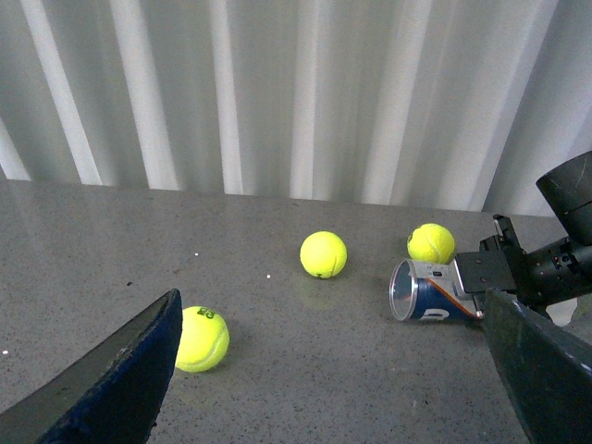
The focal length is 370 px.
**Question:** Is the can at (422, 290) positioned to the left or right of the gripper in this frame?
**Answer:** right

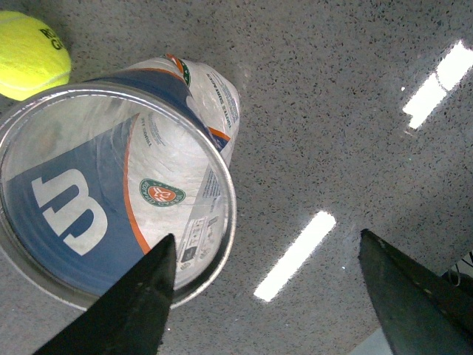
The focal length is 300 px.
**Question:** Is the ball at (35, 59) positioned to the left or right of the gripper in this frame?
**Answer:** left

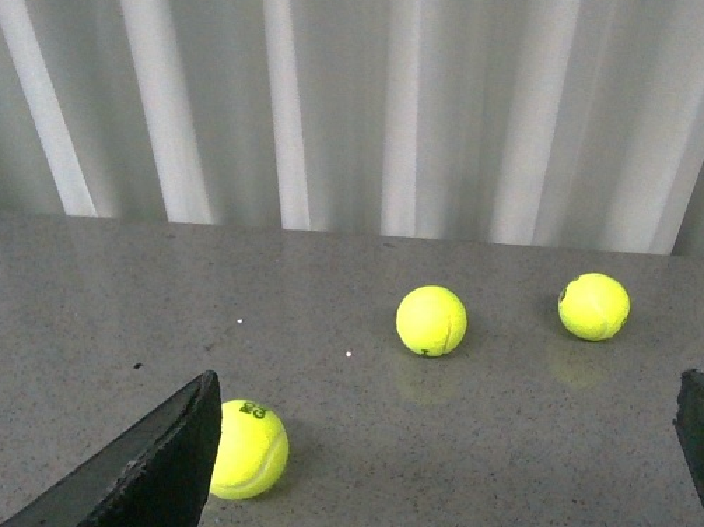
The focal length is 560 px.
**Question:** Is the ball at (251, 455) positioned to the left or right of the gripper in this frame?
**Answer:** left

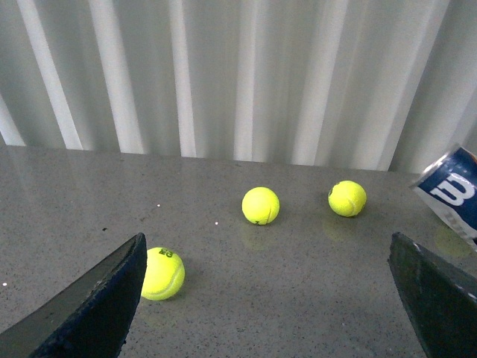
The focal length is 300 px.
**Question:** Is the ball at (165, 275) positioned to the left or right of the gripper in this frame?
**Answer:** left

